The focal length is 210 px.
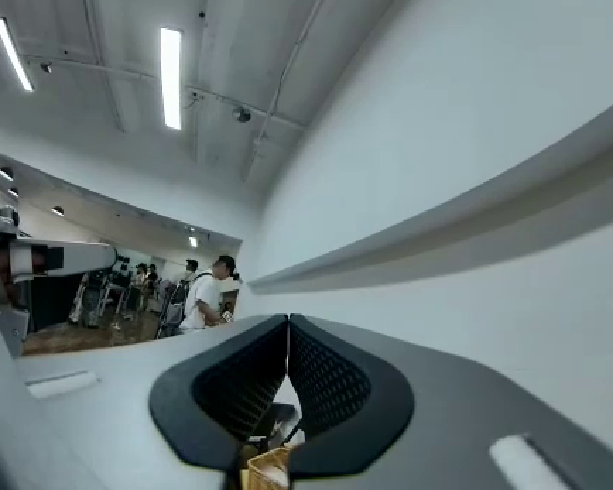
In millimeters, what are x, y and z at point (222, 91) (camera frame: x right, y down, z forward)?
(-963, -1751, 1927)

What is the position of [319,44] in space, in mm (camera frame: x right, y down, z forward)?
(137, -1611, 1264)

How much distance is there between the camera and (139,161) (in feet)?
8.729

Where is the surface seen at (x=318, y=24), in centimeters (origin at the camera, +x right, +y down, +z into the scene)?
(12.4, -166.9, 110.6)

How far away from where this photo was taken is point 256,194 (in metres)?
3.506

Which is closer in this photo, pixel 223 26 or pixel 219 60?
pixel 223 26

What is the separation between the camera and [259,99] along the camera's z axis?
6.681 ft

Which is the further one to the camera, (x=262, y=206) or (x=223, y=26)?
(x=262, y=206)

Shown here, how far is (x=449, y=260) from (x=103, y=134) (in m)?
4.691

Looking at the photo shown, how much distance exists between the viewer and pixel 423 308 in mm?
684

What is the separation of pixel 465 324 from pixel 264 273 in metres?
1.809

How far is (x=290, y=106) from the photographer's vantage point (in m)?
1.891

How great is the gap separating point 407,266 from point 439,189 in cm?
35.1

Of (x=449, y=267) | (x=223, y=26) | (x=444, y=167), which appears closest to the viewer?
(x=444, y=167)

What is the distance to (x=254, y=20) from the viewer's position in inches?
47.20

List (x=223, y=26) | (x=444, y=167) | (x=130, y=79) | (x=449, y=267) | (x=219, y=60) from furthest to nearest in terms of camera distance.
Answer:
(x=130, y=79)
(x=219, y=60)
(x=223, y=26)
(x=449, y=267)
(x=444, y=167)

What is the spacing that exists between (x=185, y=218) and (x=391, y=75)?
3083mm

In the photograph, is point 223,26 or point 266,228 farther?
point 266,228

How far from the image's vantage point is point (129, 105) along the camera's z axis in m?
2.200

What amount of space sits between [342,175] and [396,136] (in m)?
0.403

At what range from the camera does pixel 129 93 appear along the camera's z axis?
79.11 inches

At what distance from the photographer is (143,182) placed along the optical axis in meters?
2.642

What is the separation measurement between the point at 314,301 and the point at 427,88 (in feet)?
4.256
